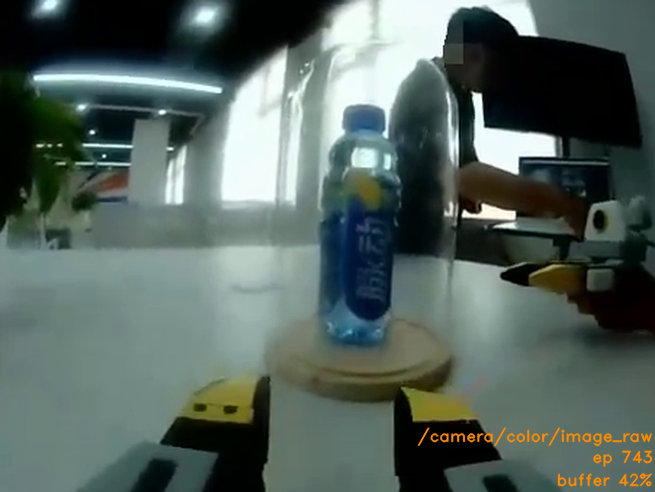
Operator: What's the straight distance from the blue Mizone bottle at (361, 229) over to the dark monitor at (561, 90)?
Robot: 39.2 inches
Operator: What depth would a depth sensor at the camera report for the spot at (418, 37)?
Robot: 60.7 inches
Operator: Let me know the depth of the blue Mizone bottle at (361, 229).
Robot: 9.6 inches
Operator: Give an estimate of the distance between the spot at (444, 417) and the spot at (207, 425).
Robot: 2.9 inches
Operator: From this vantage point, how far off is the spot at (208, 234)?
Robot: 43.4 inches
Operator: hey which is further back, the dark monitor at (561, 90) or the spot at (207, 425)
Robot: the dark monitor at (561, 90)
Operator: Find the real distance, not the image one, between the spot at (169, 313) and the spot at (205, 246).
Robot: 31.2 inches
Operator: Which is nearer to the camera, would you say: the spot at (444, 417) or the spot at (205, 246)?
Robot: the spot at (444, 417)
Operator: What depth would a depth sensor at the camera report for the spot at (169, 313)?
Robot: 14.1 inches
